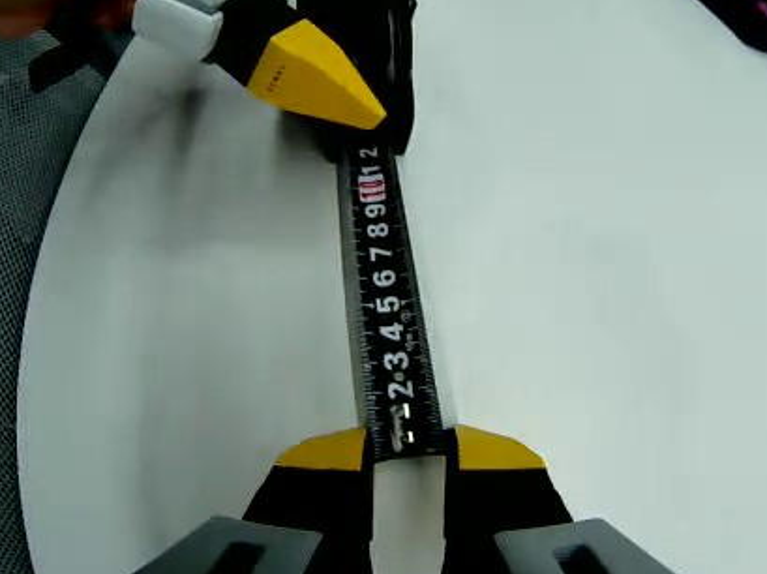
the tape measure located at (x=402, y=419) real width: 22 mm
